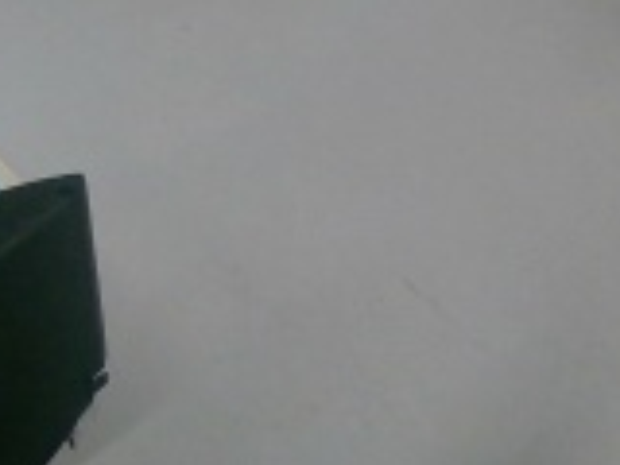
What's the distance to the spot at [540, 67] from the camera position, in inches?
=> 11.2 inches
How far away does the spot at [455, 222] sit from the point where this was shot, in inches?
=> 8.9 inches
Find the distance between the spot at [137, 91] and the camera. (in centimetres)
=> 24.0 centimetres
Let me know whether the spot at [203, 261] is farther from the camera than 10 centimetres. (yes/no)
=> yes
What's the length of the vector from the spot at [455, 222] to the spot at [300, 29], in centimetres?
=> 9.0 centimetres
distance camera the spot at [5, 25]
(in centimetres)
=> 24.9 centimetres
